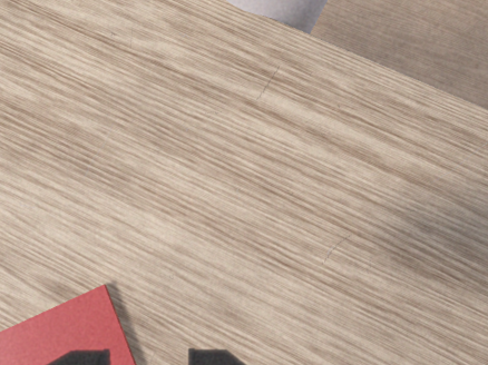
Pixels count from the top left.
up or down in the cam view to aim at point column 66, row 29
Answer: Up.
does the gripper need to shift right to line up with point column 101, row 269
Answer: No.
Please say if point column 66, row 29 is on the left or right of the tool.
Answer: Left.
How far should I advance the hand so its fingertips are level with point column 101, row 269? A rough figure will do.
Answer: 0.12 meters.
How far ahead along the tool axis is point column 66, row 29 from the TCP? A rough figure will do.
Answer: 0.18 meters.
